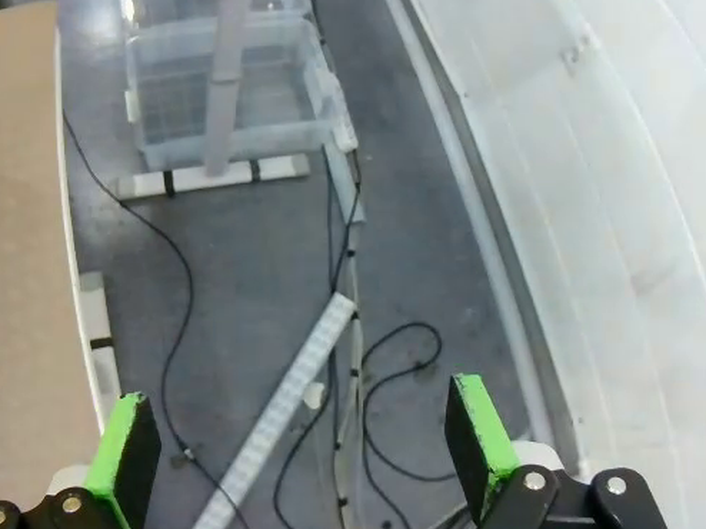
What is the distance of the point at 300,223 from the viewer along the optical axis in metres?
1.337

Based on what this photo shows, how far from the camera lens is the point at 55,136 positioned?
34.3 centimetres

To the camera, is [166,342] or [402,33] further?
[402,33]

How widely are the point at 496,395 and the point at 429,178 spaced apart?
642mm

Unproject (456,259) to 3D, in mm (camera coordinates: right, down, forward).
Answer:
(289, -14, 1431)

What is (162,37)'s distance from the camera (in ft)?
4.100

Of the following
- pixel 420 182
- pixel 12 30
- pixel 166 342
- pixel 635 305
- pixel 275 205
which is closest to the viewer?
pixel 12 30

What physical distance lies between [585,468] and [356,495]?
2.066ft

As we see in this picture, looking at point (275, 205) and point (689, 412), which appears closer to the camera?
point (689, 412)

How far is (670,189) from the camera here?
0.904 m

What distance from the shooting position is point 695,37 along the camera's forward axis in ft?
2.457

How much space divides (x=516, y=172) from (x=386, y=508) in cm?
94.1

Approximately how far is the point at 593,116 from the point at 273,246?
32.83 inches

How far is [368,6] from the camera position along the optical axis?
1.663 metres

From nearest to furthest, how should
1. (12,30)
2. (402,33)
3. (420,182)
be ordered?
(12,30) → (420,182) → (402,33)

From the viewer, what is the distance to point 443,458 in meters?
1.244

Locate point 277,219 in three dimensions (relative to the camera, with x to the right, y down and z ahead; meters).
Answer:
(-0.192, -0.116, 1.324)

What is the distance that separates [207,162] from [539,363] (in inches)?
40.49

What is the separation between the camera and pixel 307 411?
1.190m

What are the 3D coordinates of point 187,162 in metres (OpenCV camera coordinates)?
(-0.420, -0.262, 1.268)

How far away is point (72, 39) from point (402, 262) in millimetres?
1197

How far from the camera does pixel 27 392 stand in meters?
0.288

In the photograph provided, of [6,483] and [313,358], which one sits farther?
[313,358]
